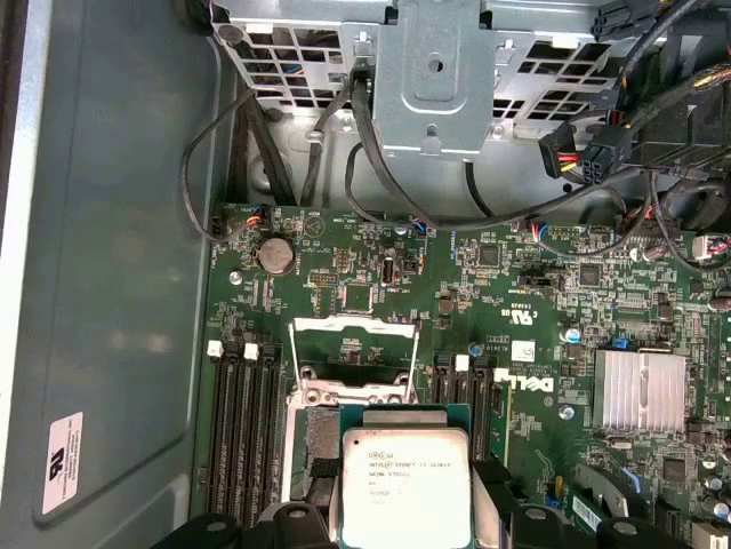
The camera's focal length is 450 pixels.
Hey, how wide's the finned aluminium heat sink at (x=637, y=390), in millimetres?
48 millimetres
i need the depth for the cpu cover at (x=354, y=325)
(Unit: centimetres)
25.9 centimetres
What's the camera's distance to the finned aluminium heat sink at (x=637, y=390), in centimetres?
24.3 centimetres
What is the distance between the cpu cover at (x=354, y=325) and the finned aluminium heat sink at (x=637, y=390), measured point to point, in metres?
0.159 metres
